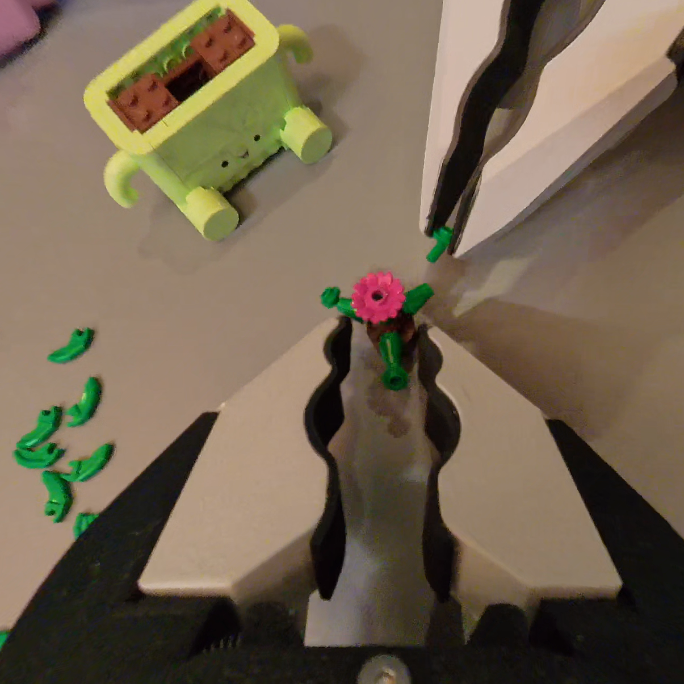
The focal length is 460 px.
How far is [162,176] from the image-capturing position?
6.74 inches

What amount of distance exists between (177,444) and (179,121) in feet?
0.376

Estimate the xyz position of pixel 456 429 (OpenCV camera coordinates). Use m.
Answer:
(0.024, 0.019, 0.091)

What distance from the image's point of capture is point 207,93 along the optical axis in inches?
6.31

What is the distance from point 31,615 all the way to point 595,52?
14.3 centimetres

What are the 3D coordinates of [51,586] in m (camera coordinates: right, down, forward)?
(-0.039, 0.034, 0.066)

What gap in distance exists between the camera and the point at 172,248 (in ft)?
0.647

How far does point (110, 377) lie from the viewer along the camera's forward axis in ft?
0.604

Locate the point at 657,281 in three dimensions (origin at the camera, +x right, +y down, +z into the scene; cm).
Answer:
(10.7, -2.0, 14.3)

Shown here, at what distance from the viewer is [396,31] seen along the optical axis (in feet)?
0.675

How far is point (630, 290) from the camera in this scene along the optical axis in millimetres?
145

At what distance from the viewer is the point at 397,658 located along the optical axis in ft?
0.162

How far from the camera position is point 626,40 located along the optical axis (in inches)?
3.74

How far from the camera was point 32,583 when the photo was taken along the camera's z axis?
0.539 feet
